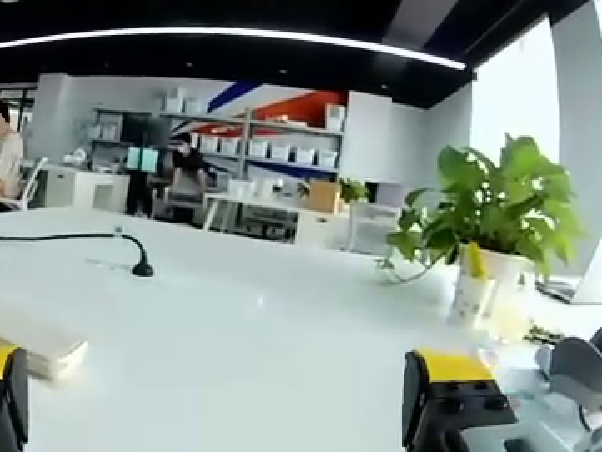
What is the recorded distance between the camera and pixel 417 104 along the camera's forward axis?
5214 millimetres

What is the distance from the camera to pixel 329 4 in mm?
3238

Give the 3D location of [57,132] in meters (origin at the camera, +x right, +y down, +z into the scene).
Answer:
(-3.777, -1.455, 4.427)

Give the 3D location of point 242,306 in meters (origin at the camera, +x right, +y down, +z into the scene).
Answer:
(-0.085, 0.122, 0.518)

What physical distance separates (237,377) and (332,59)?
5.197 m

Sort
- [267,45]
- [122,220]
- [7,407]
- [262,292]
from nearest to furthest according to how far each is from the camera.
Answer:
[7,407], [262,292], [122,220], [267,45]

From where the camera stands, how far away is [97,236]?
0.683 metres

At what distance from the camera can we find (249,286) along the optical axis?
2.056ft

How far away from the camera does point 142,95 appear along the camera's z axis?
4941 mm

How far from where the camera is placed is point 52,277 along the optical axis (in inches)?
16.84

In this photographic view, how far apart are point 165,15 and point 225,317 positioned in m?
4.316

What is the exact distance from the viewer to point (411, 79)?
4988 mm

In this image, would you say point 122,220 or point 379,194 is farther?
point 379,194

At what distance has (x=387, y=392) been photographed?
333mm

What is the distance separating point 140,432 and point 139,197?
432.7 centimetres

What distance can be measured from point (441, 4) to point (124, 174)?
165.19 inches

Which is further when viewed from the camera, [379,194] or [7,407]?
[379,194]

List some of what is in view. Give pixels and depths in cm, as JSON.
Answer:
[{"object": "potted plant", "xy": [489, 222], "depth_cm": 62.5}, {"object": "large white table", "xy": [222, 347], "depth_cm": 37.4}]
